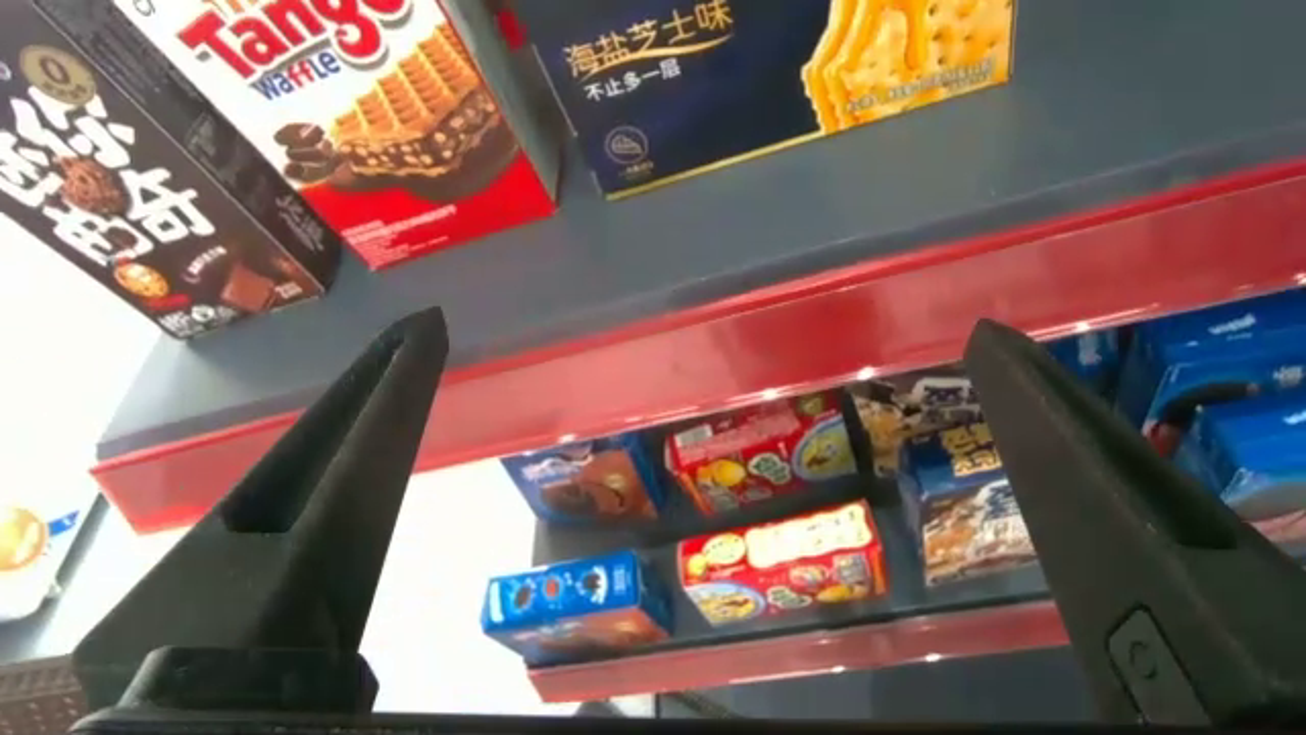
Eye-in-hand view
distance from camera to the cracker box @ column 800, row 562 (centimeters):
47.8
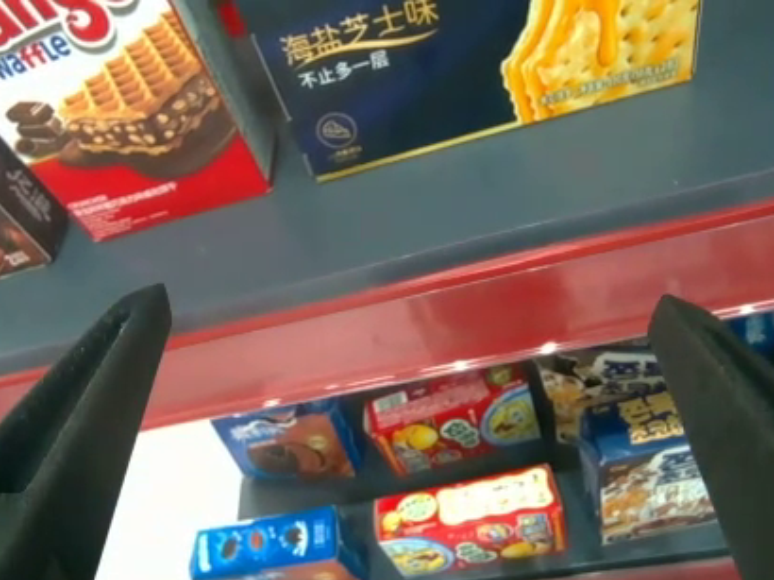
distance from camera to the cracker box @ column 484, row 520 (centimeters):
48.1
